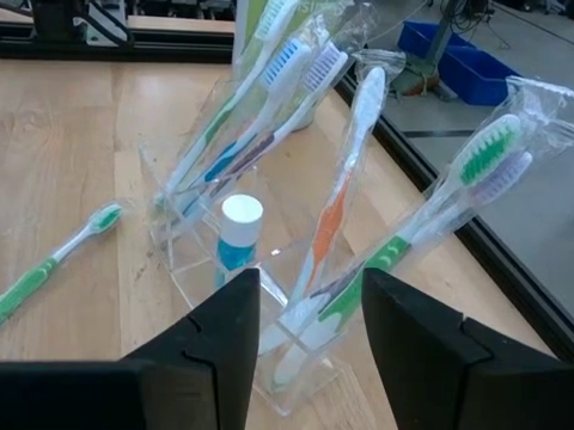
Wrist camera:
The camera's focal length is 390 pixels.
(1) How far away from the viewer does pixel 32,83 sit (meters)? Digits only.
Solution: 0.438
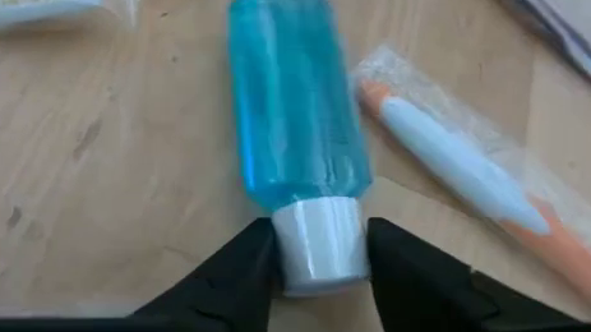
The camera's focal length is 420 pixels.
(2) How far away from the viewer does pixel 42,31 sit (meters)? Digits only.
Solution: 0.126
